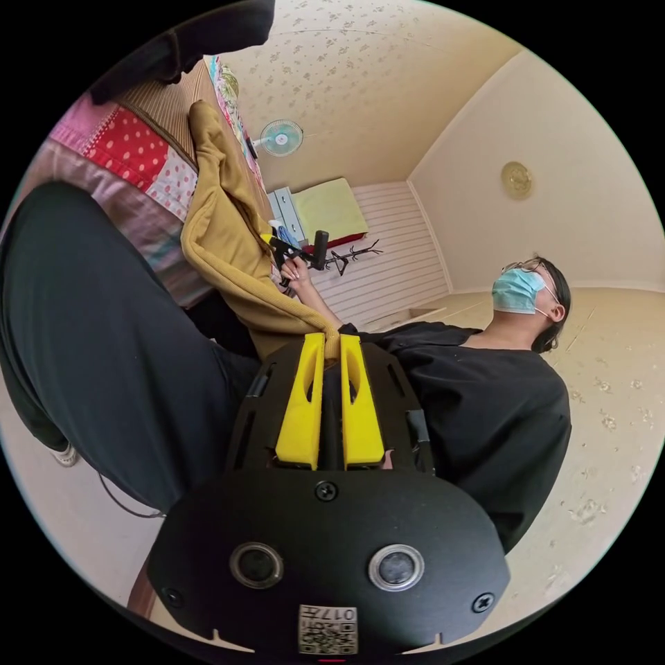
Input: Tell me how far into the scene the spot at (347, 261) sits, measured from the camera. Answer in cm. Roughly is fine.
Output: 282 cm
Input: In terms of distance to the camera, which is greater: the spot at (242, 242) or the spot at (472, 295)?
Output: the spot at (472, 295)
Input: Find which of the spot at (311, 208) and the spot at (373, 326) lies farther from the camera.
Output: the spot at (373, 326)
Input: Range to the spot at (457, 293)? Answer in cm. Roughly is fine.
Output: 310 cm
